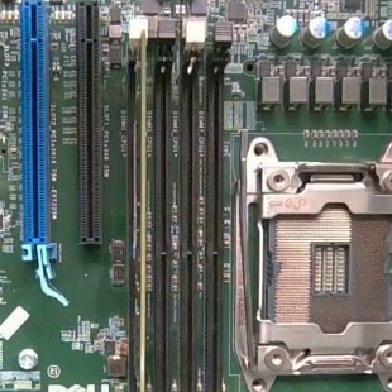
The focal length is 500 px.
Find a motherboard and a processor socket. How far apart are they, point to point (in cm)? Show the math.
Motherboard: pixel (40, 339), depth ≈ 19.9 cm
Processor socket: pixel (330, 265), depth ≈ 19.9 cm
Gap across the image ≈ 12.0 cm
Depth gap = 19.9 - 19.9 = 0.0 cm
Distance = √(gap across the image² + depth gap²) = √(12.0² + 0.0²) = 12.0 cm
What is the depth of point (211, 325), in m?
0.198
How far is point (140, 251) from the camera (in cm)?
19.4
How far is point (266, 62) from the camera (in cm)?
19.5
